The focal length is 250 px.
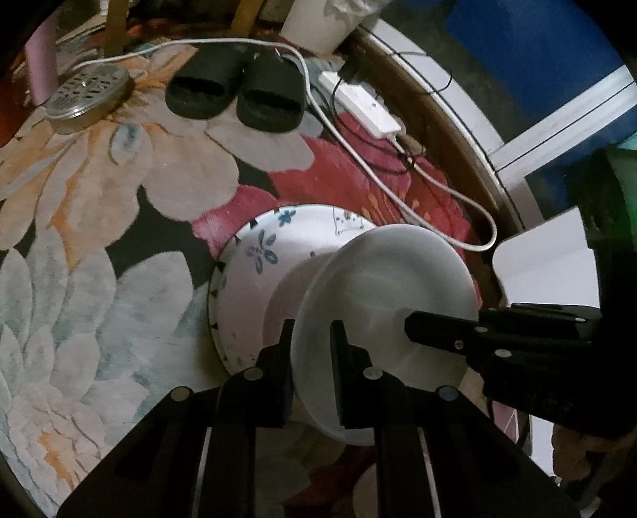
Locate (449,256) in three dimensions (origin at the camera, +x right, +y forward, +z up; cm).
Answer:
(6.9, 11.6, 0.5)

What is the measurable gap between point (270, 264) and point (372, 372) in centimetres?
14.5

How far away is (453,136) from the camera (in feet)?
1.437

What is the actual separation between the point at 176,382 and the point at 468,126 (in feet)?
2.227

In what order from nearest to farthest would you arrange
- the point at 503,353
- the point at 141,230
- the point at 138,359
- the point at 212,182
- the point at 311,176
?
the point at 503,353 → the point at 138,359 → the point at 141,230 → the point at 212,182 → the point at 311,176

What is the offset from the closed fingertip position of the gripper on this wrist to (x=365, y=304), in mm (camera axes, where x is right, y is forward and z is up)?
(30, 23, 10)

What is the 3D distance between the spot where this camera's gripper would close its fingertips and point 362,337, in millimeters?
38

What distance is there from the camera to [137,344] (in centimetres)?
15.7

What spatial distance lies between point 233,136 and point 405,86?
0.468 metres

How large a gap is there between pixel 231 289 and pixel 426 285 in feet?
0.440

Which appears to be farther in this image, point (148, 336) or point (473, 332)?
point (148, 336)

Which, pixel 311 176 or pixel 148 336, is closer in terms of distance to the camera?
pixel 148 336

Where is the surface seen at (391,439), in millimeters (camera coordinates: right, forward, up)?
(19, 50, -45)

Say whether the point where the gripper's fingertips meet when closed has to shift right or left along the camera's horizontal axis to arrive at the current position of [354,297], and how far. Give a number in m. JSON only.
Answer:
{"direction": "right", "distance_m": 0.023}

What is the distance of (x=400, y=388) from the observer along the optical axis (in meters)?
0.069

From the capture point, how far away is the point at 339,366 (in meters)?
0.085

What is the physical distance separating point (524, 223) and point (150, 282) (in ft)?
2.200

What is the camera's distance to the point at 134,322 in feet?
0.529

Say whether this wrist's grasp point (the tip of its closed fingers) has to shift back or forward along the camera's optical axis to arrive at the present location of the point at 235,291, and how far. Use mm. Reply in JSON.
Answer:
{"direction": "forward", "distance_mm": 47}

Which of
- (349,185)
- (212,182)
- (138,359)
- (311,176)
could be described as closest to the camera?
(138,359)

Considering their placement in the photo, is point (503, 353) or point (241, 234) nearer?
point (503, 353)

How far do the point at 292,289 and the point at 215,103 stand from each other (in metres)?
0.254

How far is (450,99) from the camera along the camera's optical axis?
420mm

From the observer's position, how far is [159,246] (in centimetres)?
19.0

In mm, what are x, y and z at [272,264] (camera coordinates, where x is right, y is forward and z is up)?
(-39, 206, 1)

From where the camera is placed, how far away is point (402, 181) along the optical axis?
389mm

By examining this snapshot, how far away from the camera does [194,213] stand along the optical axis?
0.215 metres
